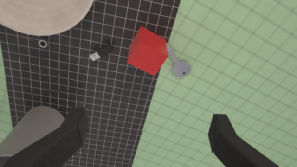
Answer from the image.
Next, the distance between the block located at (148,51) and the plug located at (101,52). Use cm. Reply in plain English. Best guess: 6.8 centimeters.
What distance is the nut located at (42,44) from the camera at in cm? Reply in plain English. Approximately 29.2 centimeters.
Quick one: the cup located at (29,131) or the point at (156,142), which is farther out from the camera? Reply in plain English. I'd go with the point at (156,142).
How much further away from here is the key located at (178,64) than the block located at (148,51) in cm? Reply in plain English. by 5.7 centimeters
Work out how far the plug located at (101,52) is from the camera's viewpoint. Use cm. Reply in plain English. Depth: 28.8 centimeters.
